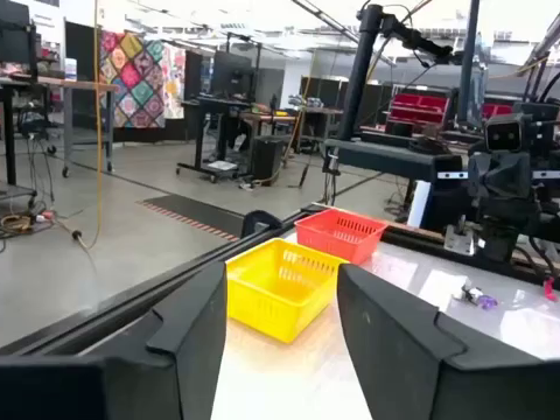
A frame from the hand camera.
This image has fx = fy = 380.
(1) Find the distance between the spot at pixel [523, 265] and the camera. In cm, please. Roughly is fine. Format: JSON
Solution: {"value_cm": 72}
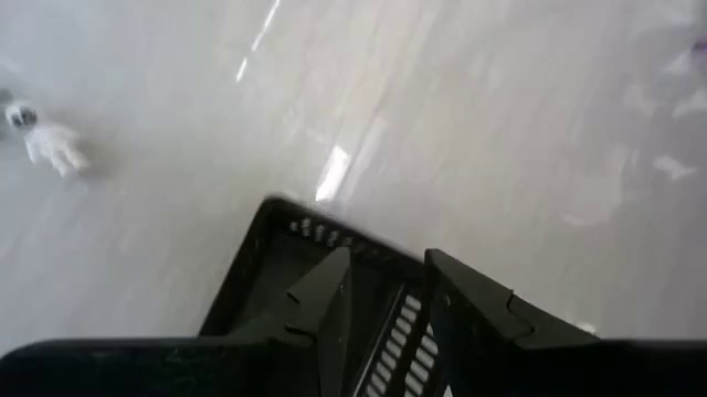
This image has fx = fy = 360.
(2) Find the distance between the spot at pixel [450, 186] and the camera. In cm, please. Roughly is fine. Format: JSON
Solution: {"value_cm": 22}
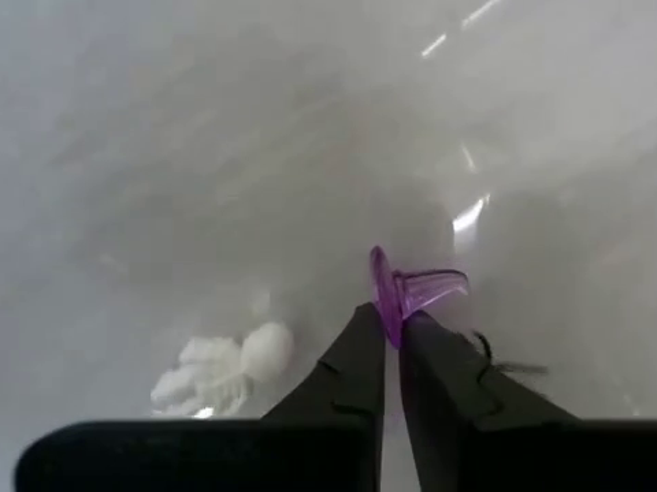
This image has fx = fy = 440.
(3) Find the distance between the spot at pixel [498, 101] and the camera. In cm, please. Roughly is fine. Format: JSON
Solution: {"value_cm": 10}
